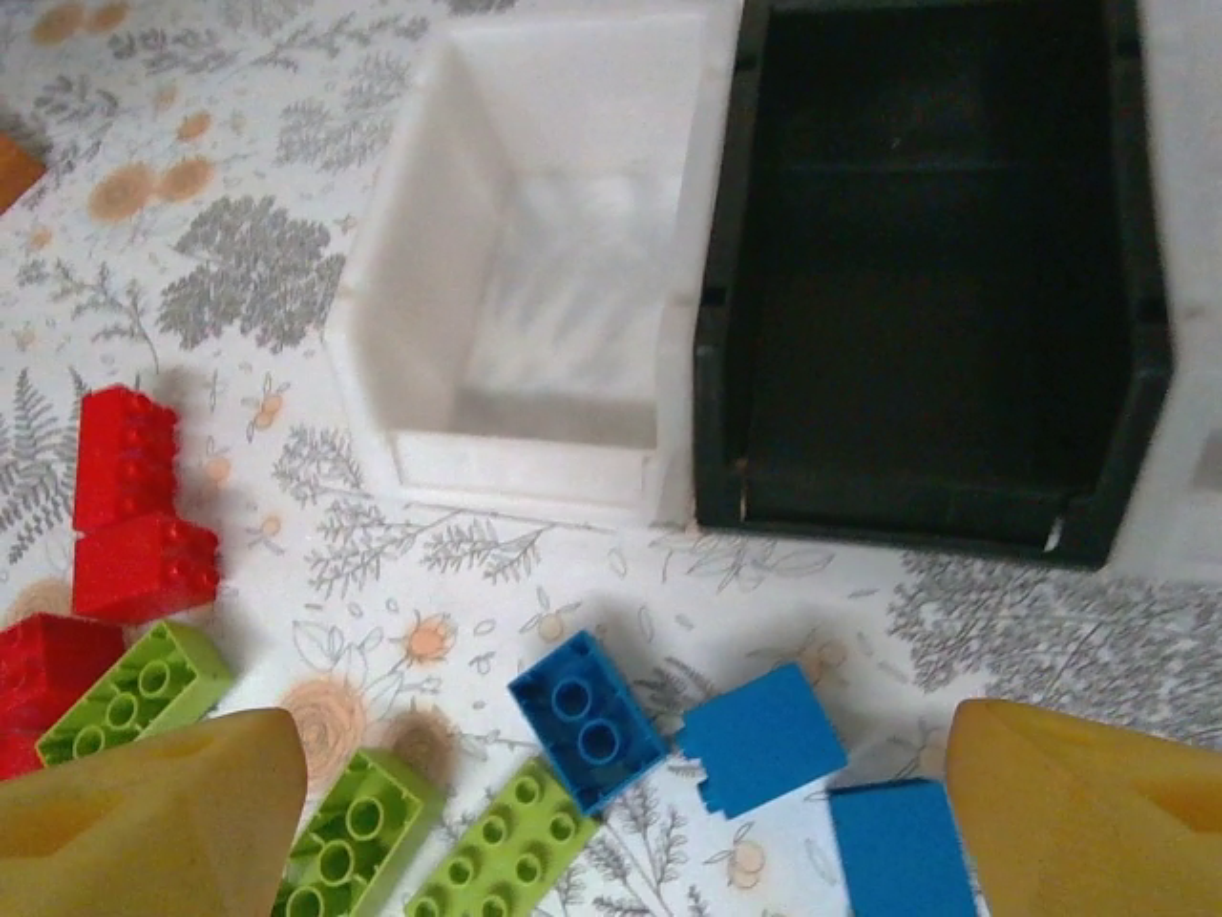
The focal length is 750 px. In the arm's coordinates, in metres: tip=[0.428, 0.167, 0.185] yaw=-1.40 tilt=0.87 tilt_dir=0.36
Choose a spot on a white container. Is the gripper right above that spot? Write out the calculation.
White container: pixel (510, 325)
Going straight down, the gripper lands at: (722, 765)
Error right in the picture ≈ -0.080 m
Error up in the picture ≈ 0.177 m
Picture right, in the arm's axes = (cos(yaw), sin(yaw)) = (cos(-1.40), sin(-1.40)) = (0.170, -0.985)
Picture up, in the arm's axes = (-sin(yaw), cos(yaw)) = (0.985, 0.170)
Move = error right × picture right + error up × picture up = -0.080 × (0.170, -0.985) + 0.177 × (0.985, 0.170) = (0.161, 0.109) m
Goal = tip + move = (0.428, 0.167) + (0.161, 0.109) = (0.589, 0.276) m
Length of the move = √(0.161² + 0.109²) = 0.194 m
Lined up (within 0.02 m)? 0.194 ≥ 0.02, so no
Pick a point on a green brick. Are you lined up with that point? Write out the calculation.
Green brick: pixel (379, 810)
Going straight down, the gripper lands at: (722, 765)
Error right in the picture ≈ -0.118 m
Error up in the picture ≈ -0.012 m
Picture right, in the arm's axes = (cos(yaw), sin(yaw)) = (cos(-1.40), sin(-1.40)) = (0.170, -0.985)
Picture up, in the arm's axes = (-sin(yaw), cos(yaw)) = (0.985, 0.170)
Move = error right × picture right + error up × picture up = -0.118 × (0.170, -0.985) + (-0.012) × (0.985, 0.170) = (-0.032, 0.114) m
Goal = tip + move = (0.428, 0.167) + (-0.032, 0.114) = (0.396, 0.281) m
Length of the move = √((-0.032)² + 0.114²) = 0.118 m
Lined up (within 0.02 m)? 0.118 ≥ 0.02, so no
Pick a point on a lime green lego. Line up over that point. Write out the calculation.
Lime green lego: pixel (172, 677)
Going straight down, the gripper lands at: (722, 765)
Error right in the picture ≈ -0.202 m
Error up in the picture ≈ 0.033 m
Picture right, in the arm's axes = (cos(yaw), sin(yaw)) = (cos(-1.40), sin(-1.40)) = (0.170, -0.985)
Picture up, in the arm's axes = (-sin(yaw), cos(yaw)) = (0.985, 0.170)
Move = error right × picture right + error up × picture up = -0.202 × (0.170, -0.985) + 0.033 × (0.985, 0.170) = (-0.002, 0.205) m
Goal = tip + move = (0.428, 0.167) + (-0.002, 0.205) = (0.426, 0.372) m
Length of the move = √((-0.002)² + 0.205²) = 0.205 m
Lined up before moving (within 0.02 m)? 0.205 ≥ 0.02, so no
